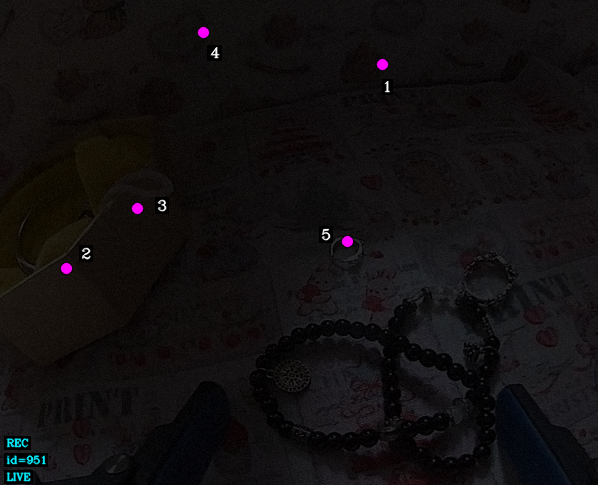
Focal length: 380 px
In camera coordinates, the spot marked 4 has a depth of 19.2 centimetres.
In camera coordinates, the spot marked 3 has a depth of 13.2 centimetres.
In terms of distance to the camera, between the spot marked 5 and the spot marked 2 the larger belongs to the spot marked 5.
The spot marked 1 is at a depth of 23.1 centimetres.
